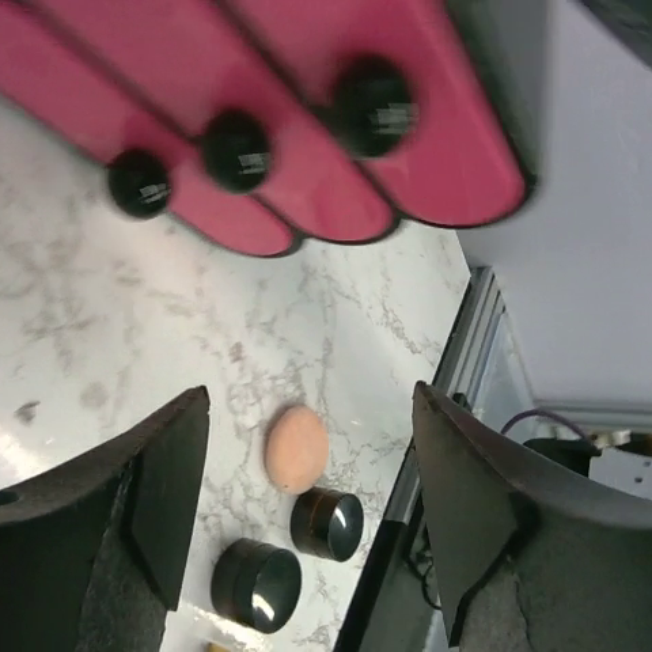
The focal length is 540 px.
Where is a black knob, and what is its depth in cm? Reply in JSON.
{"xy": [235, 146], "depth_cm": 19.1}
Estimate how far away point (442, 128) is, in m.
0.18
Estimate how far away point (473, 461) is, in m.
0.09
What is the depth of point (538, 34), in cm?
20.0
